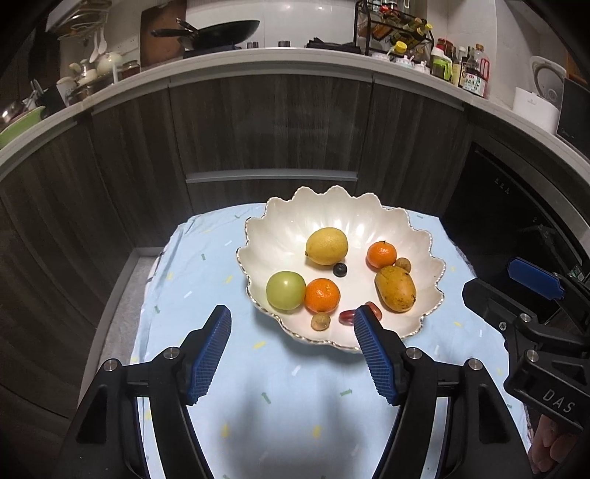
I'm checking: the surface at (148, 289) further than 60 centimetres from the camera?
No
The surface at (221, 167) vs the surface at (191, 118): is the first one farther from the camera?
Yes
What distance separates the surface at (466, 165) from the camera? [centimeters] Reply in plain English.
I'd estimate 58.4 centimetres.
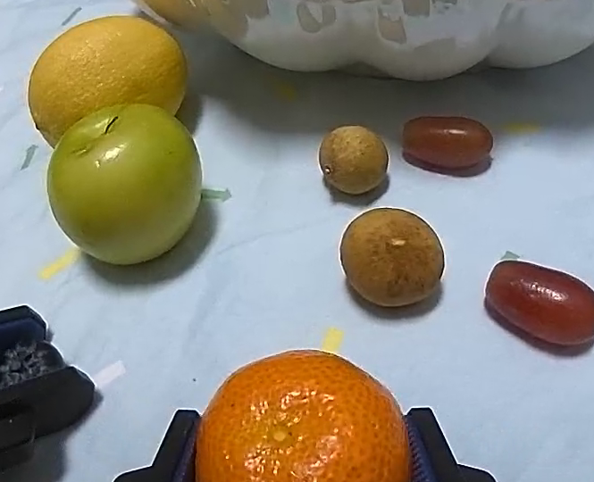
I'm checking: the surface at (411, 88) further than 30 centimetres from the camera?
No
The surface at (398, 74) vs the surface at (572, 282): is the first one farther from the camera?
Yes
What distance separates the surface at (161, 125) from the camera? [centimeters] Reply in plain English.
I'd estimate 15.0 centimetres.
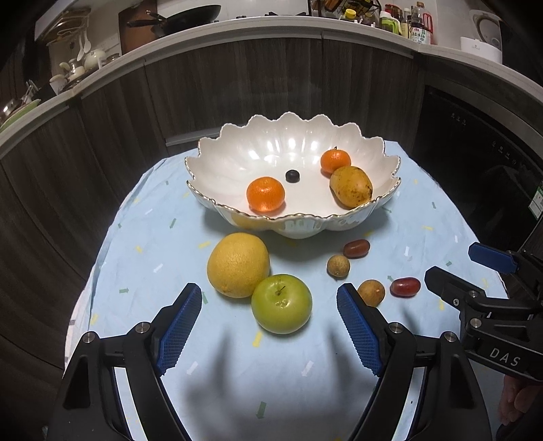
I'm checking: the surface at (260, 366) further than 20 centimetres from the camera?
No
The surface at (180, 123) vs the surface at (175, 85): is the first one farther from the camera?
Yes
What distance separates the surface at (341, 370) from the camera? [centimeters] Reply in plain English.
I'd estimate 13.4 centimetres.
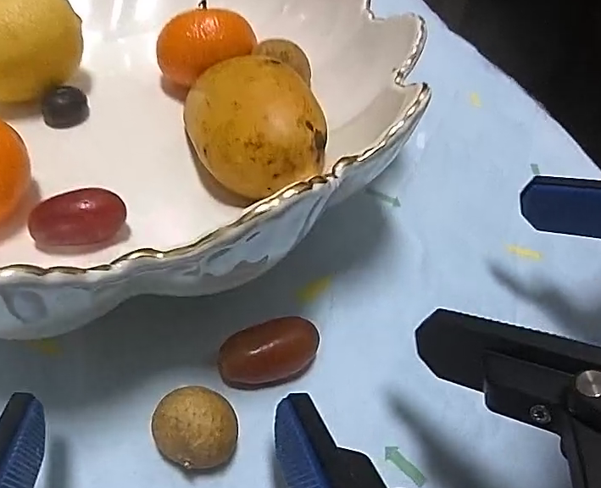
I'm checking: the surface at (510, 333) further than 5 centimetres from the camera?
Yes
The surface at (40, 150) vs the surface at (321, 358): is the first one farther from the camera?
Yes
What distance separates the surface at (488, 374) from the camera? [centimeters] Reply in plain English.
I'd estimate 10.5 centimetres.
